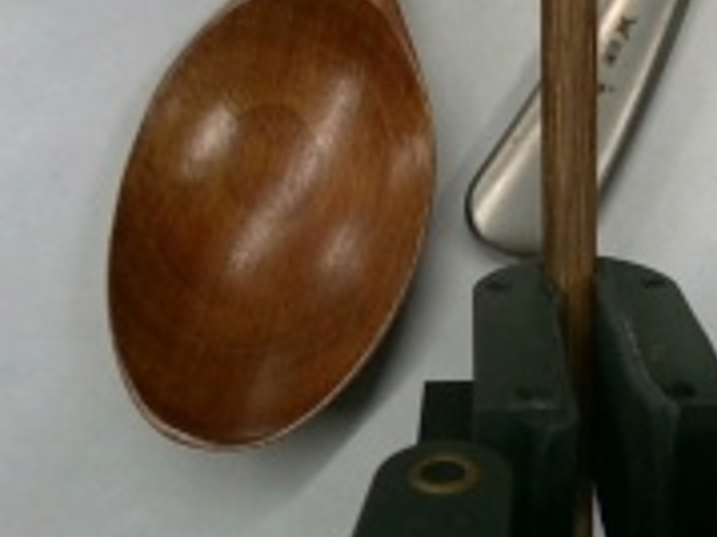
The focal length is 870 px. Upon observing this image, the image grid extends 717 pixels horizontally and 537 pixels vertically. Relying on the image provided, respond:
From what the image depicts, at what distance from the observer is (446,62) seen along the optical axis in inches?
5.27

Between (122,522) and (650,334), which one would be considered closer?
(650,334)

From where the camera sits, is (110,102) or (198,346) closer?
(198,346)

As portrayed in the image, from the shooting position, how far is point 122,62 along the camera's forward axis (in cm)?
13.9

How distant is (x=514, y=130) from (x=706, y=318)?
41 mm

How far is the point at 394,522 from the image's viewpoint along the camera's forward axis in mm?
63

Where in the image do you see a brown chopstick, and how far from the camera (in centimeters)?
[570, 34], 8.8 centimeters

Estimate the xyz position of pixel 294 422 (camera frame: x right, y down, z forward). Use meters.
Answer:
(-0.008, 0.020, 0.113)

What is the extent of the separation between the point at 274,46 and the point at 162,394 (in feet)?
0.17

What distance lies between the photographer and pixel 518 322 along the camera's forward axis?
0.278ft

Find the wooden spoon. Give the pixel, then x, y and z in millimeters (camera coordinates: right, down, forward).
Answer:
(270, 202), at (-12, -9, 127)

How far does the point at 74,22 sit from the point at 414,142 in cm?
5.7

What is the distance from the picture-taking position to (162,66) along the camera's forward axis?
0.454 feet

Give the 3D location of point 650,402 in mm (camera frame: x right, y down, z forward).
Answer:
(25, 12, 72)

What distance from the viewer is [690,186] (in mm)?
128

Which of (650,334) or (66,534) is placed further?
(66,534)

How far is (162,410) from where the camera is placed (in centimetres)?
11.5

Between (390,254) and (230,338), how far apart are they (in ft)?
0.08

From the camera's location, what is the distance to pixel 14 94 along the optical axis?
14.0 centimetres
